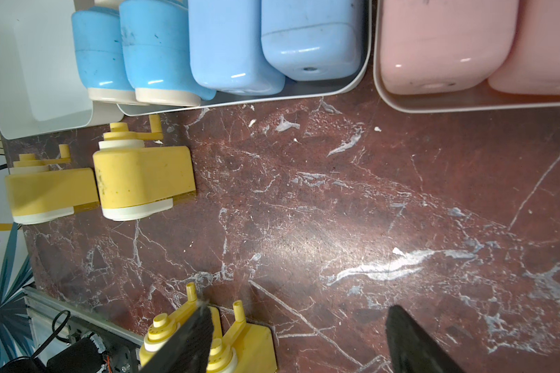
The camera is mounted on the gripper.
**Question:** The yellow sharpener near (48, 195) right of the gripper?
**Answer:** Nope

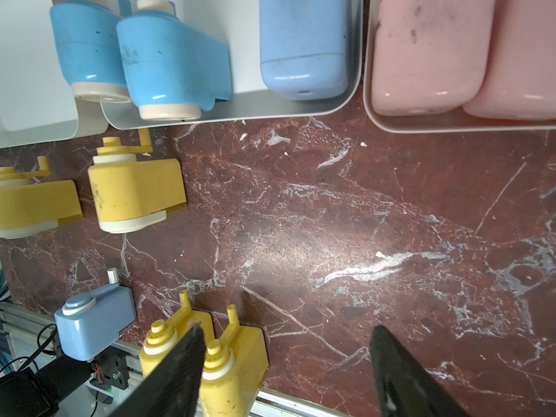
**Question:** The yellow sharpener near (28, 207) right of the gripper?
**Answer:** Nope

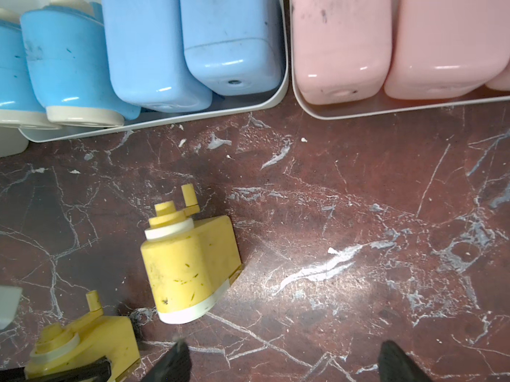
**Question:** The yellow sharpener near (190, 251) right of the gripper?
**Answer:** Nope

